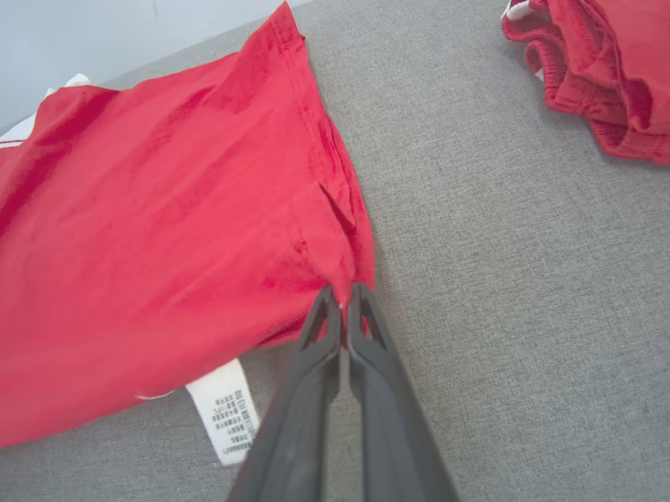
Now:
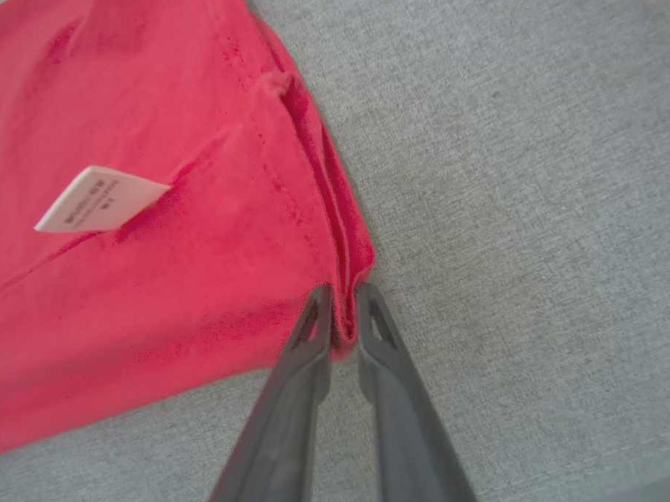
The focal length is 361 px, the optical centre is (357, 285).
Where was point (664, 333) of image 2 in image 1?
[580, 437]
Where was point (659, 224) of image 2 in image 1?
[579, 358]
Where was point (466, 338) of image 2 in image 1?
[439, 419]
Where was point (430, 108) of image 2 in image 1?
[433, 257]
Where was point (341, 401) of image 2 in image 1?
[342, 453]
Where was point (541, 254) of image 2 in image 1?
[496, 366]
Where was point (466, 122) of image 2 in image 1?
[455, 270]
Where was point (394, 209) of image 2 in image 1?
[400, 319]
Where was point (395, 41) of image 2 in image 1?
[416, 210]
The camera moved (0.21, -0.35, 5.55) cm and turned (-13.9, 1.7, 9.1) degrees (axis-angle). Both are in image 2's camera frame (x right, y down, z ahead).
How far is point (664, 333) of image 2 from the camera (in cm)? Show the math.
Same point in image 1: (580, 437)
Lens distortion: too large to triangulate
Depth by eye ≈ 10.8 cm
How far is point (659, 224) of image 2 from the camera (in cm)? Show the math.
Same point in image 1: (579, 358)
Lens distortion: too large to triangulate
Depth by eye ≈ 10.9 cm
